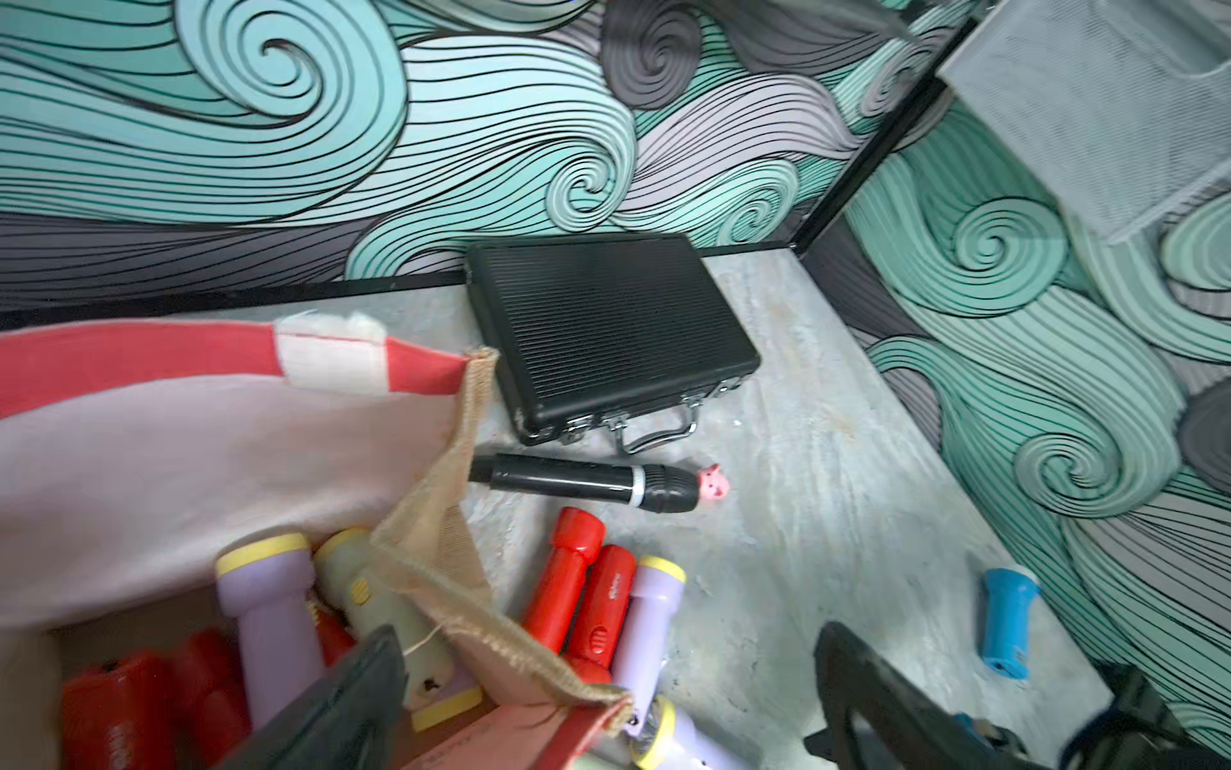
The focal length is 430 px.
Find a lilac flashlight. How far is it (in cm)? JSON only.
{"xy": [660, 579], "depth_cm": 37.1}
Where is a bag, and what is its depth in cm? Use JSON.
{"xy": [186, 437], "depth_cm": 18.2}
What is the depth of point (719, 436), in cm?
51.3
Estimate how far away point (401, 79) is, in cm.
35.1
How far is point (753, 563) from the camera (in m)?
0.449
